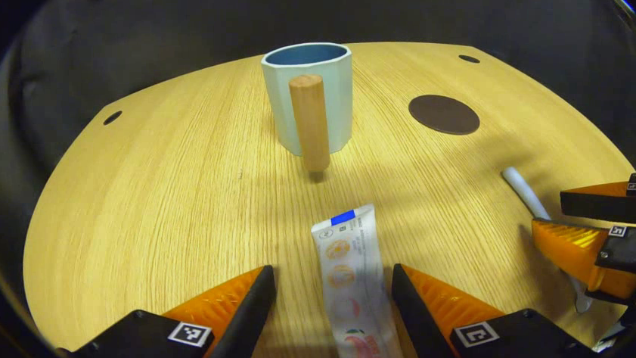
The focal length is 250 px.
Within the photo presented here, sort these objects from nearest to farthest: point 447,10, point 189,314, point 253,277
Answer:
point 189,314, point 253,277, point 447,10

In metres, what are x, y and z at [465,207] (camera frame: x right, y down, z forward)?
(0.128, 0.028, 0.182)

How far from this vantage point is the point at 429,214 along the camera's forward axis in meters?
0.183

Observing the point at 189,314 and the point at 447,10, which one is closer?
the point at 189,314

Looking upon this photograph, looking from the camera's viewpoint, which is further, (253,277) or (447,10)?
(447,10)

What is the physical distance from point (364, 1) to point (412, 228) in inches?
23.64

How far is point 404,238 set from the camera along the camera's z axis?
0.172 metres

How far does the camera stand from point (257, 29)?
1.575ft

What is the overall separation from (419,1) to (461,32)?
0.171m

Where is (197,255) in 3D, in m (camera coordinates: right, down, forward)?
(-0.105, 0.074, 0.180)

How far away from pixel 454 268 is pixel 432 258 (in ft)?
0.064

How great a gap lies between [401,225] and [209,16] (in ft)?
2.125

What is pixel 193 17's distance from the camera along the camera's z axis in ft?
1.350

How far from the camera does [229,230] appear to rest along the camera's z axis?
19.5 centimetres

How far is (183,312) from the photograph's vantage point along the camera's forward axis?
8.5 cm

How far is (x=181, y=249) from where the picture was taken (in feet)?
0.607

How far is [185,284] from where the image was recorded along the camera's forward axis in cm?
16.1
